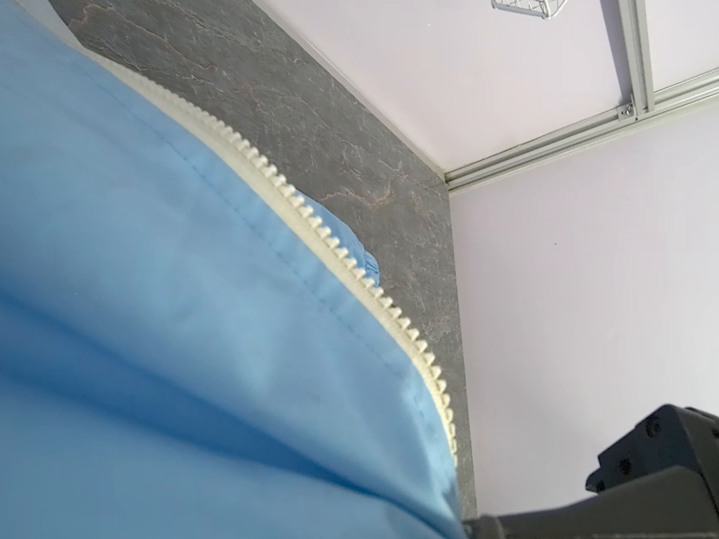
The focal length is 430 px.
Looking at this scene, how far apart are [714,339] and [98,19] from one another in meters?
0.819

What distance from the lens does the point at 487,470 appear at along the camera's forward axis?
71.1cm

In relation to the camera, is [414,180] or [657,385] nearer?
[657,385]

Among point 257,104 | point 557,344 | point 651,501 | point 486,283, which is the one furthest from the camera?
point 486,283

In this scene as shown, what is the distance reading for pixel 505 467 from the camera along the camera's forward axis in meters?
0.695

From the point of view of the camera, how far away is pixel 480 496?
70.6 centimetres

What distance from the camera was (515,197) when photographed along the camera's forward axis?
830 mm

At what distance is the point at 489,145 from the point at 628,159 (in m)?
0.261

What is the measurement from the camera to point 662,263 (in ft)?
2.101

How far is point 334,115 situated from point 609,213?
0.500 m

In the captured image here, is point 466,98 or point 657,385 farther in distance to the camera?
point 466,98

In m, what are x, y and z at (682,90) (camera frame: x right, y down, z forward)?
(0.543, -0.285, 0.648)

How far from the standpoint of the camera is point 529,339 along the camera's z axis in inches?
28.99

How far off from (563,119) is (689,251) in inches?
12.46

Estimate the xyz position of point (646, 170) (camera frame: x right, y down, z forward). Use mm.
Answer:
(511, -167, 690)

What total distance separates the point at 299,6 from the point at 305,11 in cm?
1.0

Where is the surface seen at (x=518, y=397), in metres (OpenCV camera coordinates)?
(0.287, 0.215, 0.717)

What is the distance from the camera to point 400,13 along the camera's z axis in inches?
23.07

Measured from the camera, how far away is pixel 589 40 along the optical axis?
606 millimetres

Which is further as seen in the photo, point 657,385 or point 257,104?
point 657,385

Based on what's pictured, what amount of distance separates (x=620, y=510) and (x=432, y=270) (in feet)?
2.143

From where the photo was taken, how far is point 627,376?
24.75 inches

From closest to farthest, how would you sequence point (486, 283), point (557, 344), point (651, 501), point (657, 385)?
point (651, 501)
point (657, 385)
point (557, 344)
point (486, 283)
